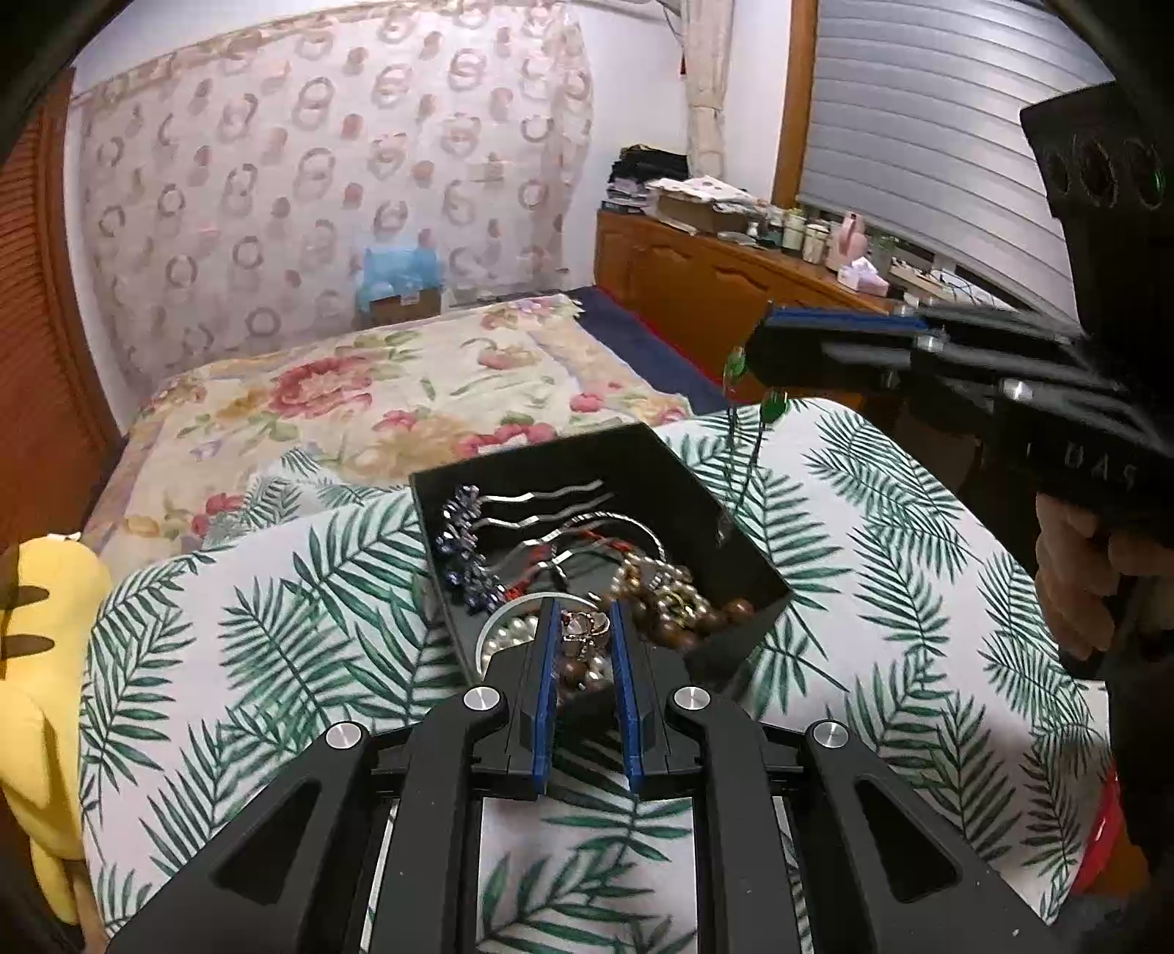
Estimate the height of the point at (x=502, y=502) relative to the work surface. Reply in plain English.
Measured up from the work surface, the point at (x=502, y=502) is at 1.3 in.
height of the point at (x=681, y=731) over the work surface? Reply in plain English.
Relative to the work surface, the height of the point at (x=681, y=731) is 4.3 in.
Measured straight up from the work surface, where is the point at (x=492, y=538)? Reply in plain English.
Relative to the work surface, the height of the point at (x=492, y=538) is 0.6 in.
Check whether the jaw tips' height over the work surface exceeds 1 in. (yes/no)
Yes.
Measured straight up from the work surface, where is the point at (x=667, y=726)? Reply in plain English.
The point at (x=667, y=726) is 4.3 in above the work surface.
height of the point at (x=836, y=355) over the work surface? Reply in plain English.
Relative to the work surface, the height of the point at (x=836, y=355) is 6.1 in.
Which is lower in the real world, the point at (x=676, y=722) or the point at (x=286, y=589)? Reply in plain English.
Of the point at (x=676, y=722) and the point at (x=286, y=589), the point at (x=286, y=589) is lower.
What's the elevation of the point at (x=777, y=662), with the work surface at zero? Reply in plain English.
Measured up from the work surface, the point at (x=777, y=662) is at 0.0 in.
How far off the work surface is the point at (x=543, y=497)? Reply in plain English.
The point at (x=543, y=497) is 1.1 in above the work surface.
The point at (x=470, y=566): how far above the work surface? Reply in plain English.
Measured up from the work surface, the point at (x=470, y=566) is at 0.8 in.
